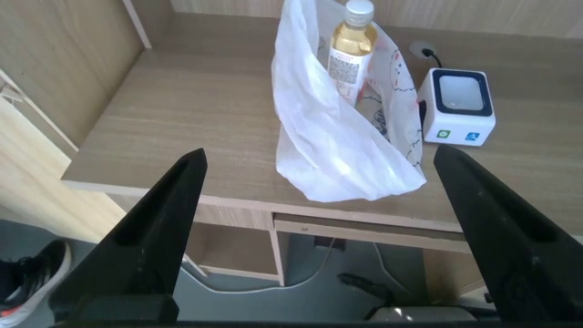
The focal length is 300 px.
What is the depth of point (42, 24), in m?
0.435
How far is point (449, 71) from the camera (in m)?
0.491
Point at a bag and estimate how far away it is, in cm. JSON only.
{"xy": [341, 162], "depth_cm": 39.6}
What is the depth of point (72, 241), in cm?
115.6
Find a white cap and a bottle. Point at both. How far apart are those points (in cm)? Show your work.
White cap: at (359, 14), depth ≈ 39.3 cm
Bottle: at (352, 41), depth ≈ 41.7 cm
Offset across the image ≈ 2.6 cm
Depth offset = 41.7 - 39.3 = 2.4 cm
Distance = sqrt(offset across the image^2 + depth offset^2) = sqrt(2.6^2 + 2.4^2) = 3.5 cm
